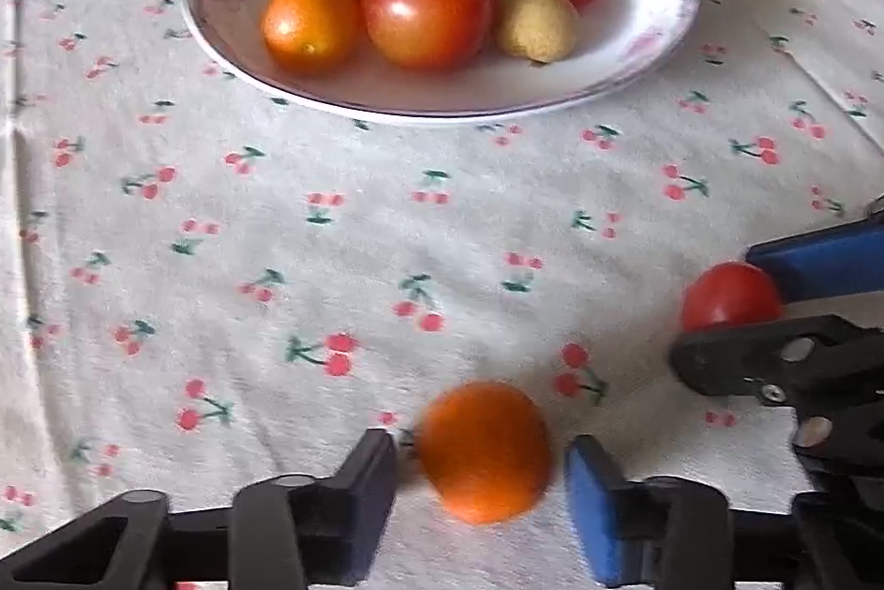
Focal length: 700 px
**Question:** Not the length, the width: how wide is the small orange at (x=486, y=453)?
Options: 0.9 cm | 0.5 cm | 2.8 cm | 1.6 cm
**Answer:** 2.8 cm

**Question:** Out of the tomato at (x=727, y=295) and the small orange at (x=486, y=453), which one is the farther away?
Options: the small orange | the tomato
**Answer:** the tomato

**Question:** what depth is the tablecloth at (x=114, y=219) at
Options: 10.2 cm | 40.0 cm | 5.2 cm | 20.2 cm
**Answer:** 20.2 cm

